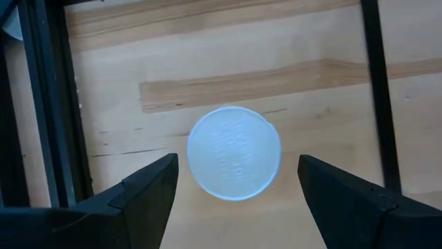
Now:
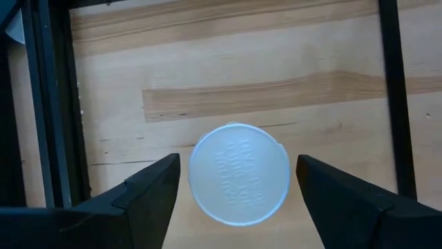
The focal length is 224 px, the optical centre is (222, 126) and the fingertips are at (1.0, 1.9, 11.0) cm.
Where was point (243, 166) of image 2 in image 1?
[236, 145]
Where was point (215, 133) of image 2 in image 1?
[209, 116]
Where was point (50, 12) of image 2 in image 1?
[46, 8]
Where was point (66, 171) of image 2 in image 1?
[68, 163]
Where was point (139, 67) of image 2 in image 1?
[135, 60]
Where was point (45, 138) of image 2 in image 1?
[46, 132]
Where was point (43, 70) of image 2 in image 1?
[41, 65]
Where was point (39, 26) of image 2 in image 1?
[36, 23]
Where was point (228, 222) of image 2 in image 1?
[225, 197]
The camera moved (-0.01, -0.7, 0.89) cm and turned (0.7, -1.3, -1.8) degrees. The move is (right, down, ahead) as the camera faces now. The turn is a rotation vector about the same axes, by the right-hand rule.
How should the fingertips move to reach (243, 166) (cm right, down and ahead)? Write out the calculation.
In image 1: (236, 145)
Lens distortion: small
Corrected for the turn = (236, 145) rotated by (-0.7, 1.3, 1.8) degrees = (240, 148)
Parallax in y = 148 − 166 = -18 px
Pixels from centre = 148 − 126 = 22 px
Depth = (focal length × move down − pixels from centre × move ahead) / parallax = (224 × (-0.7) − 22 × 0.89) / (-18) = (-156.8 − 19.58) / (-18) = -176.38 / (-18) = 9.8 cm
Right of the camera = (x − centre x) × depth / focal length = (243 − 222) × 9.8 / 224 = 0.9 cm
Down from the camera = (y − centre y) × depth / focal length = (166 − 126) × 9.8 / 224 = 1.8 cm
From the fingertips = (right, down, depth) − fingertips = (0.9, 1.8, 9.8) − (1.0, 1.9, 11.0) = (-0.1, -0.1, -1.2) cm
Between the fingers? yes
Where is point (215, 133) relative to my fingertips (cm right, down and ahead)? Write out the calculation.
In image 1: (209, 116)
Lens distortion: small
Corrected for the turn = (209, 116) rotated by (-0.7, 1.3, 1.8) degrees = (214, 118)
Parallax in y = 118 − 133 = -15 px
Pixels from centre = 118 − 126 = -8 px
Depth = (focal length × move down − pixels from centre × move ahead) / parallax = (224 × (-0.7) − (-8) × 0.89) / (-15) = (-156.8 − (-7.12)) / (-15) = -149.68 / (-15) = 10.0 cm
Right of the camera = (x − centre x) × depth / focal length = (215 − 222) × 10.0 / 224 = -0.3 cm
Down from the camera = (y − centre y) × depth / focal length = (133 − 126) × 10.0 / 224 = 0.3 cm
From the fingertips = (right, down, depth) − fingertips = (-0.3, 0.3, 10.0) − (1.0, 1.9, 11.0) = (-1.3, -1.6, -1.0) cm
Between the fingers? no
